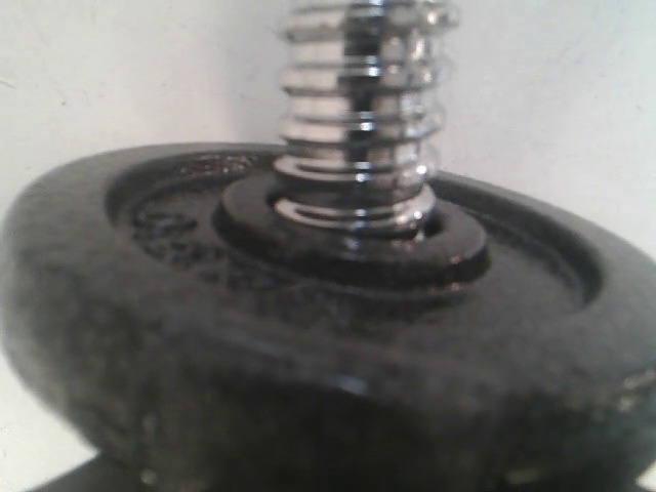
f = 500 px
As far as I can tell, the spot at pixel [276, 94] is 11.8 cm from the camera.
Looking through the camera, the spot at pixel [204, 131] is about 11.7 cm away.
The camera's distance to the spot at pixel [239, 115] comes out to 11.8 cm.
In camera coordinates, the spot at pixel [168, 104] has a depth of 11.4 cm.
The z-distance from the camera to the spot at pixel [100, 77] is 11.0 cm.
